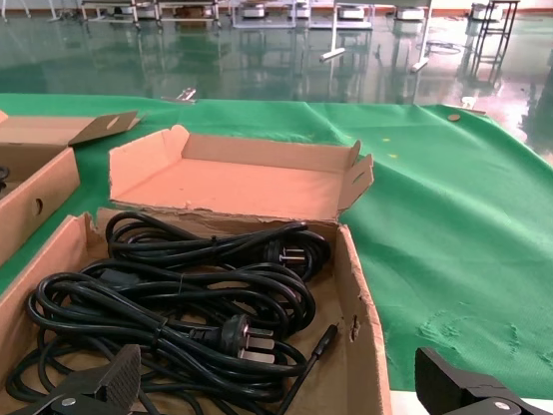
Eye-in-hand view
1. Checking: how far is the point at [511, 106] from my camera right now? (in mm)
2428 mm
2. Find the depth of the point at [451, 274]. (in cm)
34.8 cm
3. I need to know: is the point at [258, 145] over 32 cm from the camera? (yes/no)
Yes
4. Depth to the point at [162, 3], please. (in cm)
436.1 cm
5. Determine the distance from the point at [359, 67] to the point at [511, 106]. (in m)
1.154 m
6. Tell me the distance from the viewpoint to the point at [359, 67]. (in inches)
122.4 in
